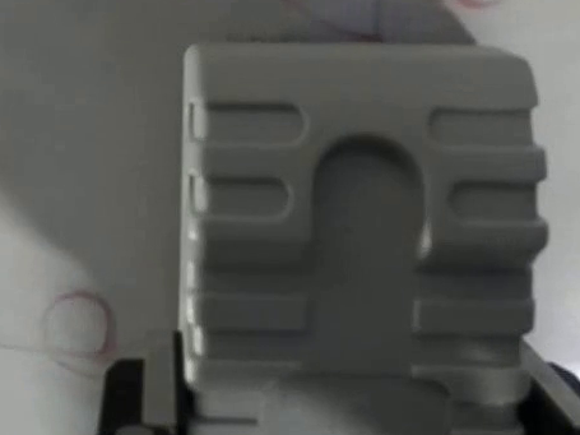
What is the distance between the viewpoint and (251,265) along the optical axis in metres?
0.141

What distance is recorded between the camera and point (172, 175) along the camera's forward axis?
192 millimetres

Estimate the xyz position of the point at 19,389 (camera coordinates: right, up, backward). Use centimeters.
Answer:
(-6.6, -4.2, -20.6)

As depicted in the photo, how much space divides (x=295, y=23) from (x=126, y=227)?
0.188ft

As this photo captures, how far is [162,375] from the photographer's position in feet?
0.478

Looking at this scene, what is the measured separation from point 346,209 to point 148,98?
0.064 meters

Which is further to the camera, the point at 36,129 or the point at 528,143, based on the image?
the point at 36,129

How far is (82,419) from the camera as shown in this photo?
0.682 ft

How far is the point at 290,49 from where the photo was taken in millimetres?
151

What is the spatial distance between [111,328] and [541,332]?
0.098 m

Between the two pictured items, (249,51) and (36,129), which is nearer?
(249,51)

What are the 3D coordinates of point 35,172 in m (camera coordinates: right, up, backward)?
(-0.057, 0.010, -0.191)

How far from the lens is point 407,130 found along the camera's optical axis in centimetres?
14.4

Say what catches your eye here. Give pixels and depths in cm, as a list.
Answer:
- grey ribbed board eraser (370, 254): 14.5 cm

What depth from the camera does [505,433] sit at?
150mm

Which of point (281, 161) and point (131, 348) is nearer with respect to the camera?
point (281, 161)

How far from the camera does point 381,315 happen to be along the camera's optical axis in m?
0.146
